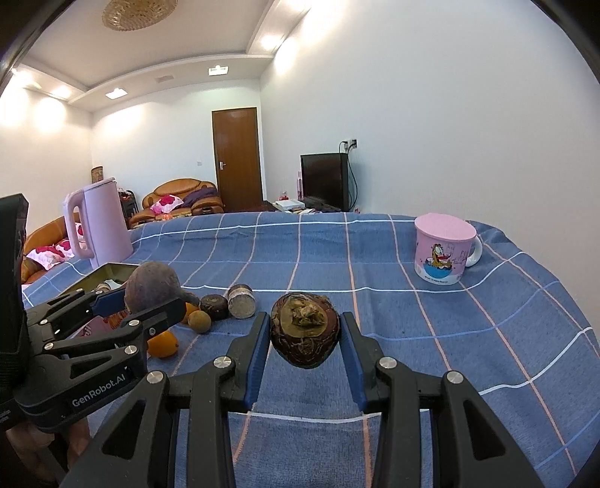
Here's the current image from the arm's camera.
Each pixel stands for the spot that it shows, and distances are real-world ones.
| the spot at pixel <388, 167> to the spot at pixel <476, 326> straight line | 1.31 metres. |
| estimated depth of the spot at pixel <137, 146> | 3.07 metres. |
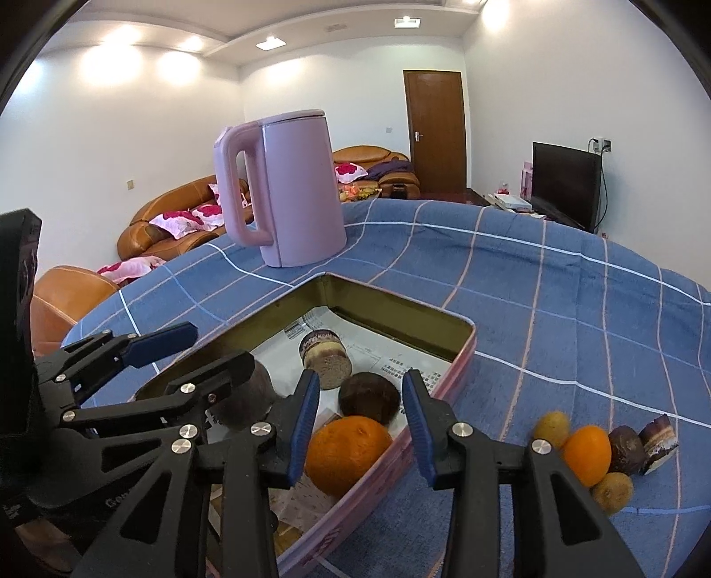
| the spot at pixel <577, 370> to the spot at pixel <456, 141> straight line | 4.32 metres. |
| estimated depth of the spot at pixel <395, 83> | 3.00 metres. |
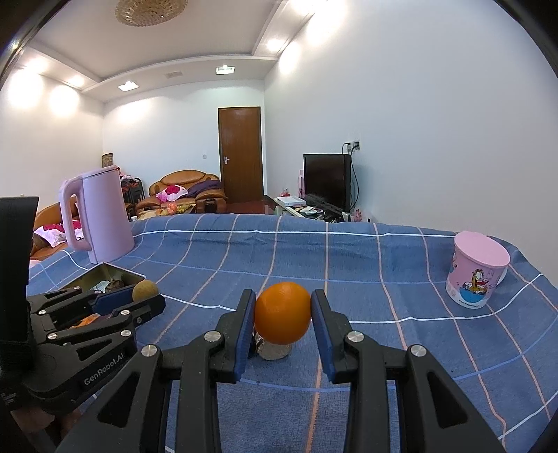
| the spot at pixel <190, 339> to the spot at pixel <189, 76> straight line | 4.51 metres. |
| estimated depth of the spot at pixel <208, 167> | 3.92 metres. |
